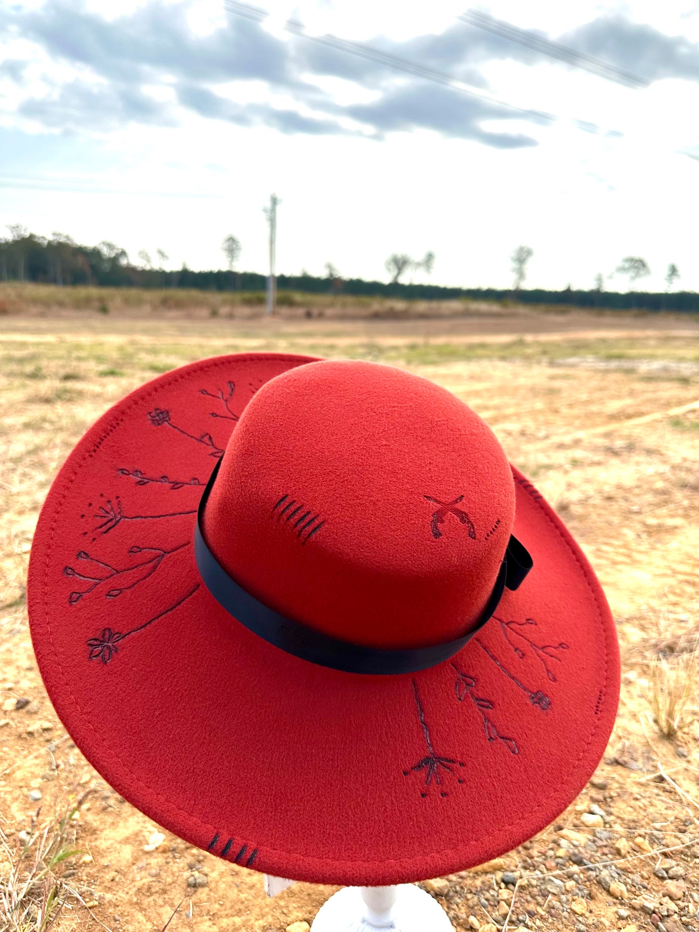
A string stretched from the black ribbon hat band @ [328, 644] to the red felt hat @ [318, 624] would measure 1.3 centimeters.
Of the surface at [73, 537] and the hat crown @ [364, 504], the more distant from the viewpoint is the surface at [73, 537].
Between the surface at [143, 528] and the surface at [192, 789], the lens is nearest to the surface at [192, 789].
